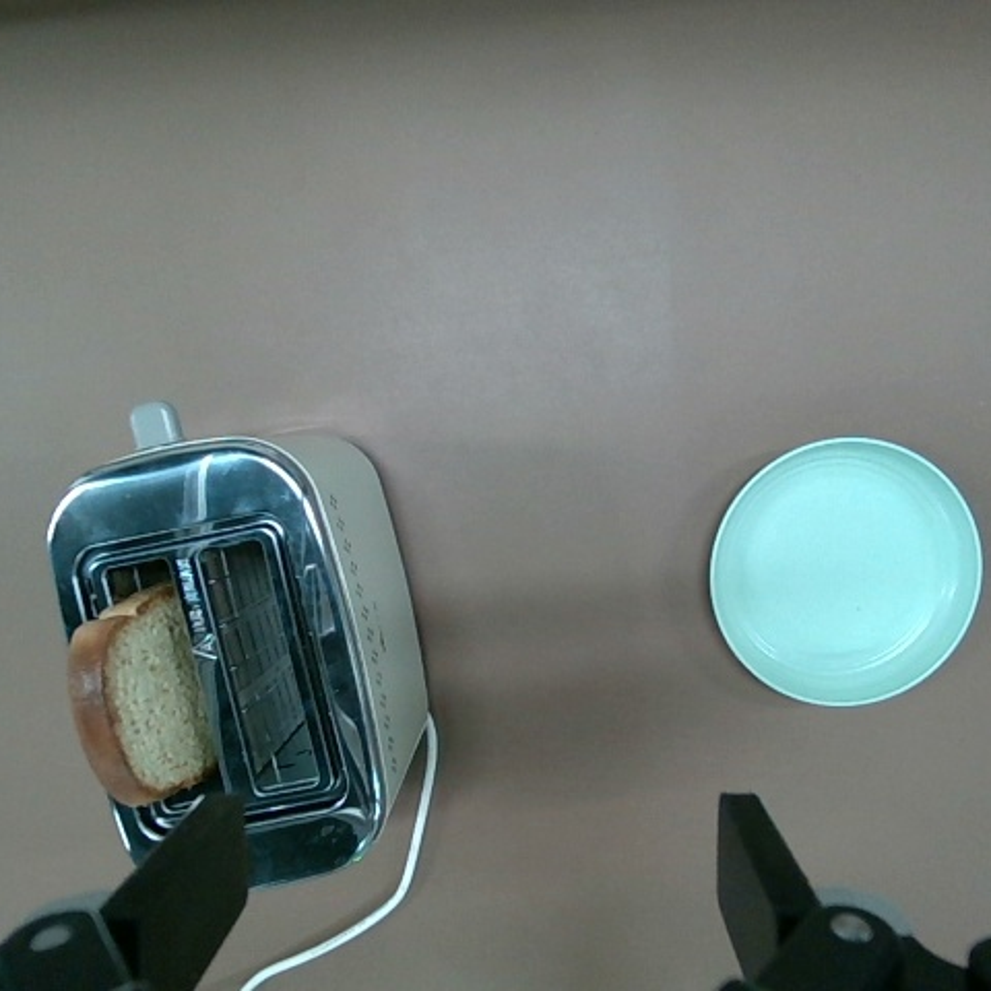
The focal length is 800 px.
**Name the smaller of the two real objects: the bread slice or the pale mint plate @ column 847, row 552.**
The bread slice.

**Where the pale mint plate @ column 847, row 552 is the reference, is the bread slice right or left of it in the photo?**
Left.

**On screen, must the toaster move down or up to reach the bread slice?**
Down.

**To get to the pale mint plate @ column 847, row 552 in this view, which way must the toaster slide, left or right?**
Right.

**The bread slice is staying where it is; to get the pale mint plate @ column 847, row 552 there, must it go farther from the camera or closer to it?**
Closer.

